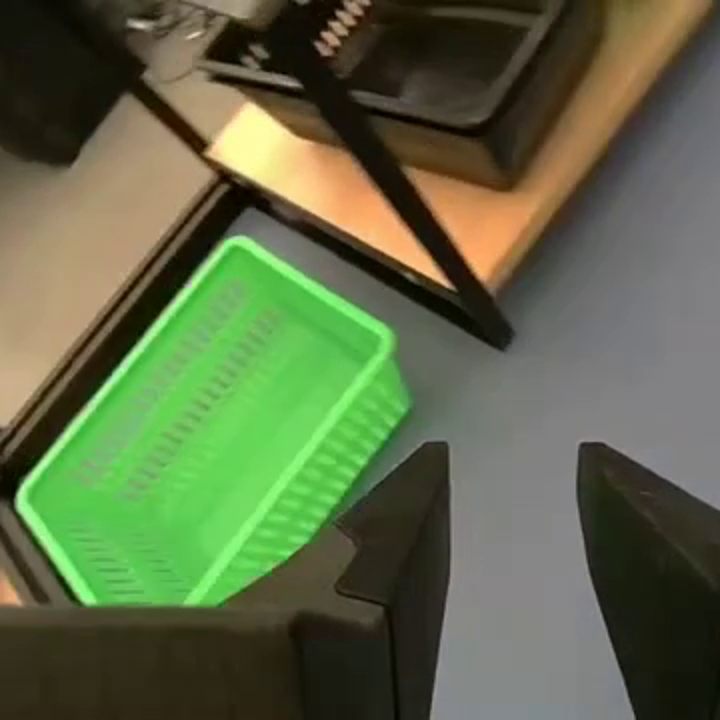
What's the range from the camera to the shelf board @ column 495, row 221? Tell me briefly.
That's 26.9cm.
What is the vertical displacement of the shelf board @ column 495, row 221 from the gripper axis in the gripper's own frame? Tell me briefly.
Go 2.0cm up.
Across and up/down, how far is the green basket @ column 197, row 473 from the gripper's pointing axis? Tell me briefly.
Move the gripper 14.0cm to the left and 10.6cm down.
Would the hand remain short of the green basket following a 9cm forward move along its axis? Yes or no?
yes
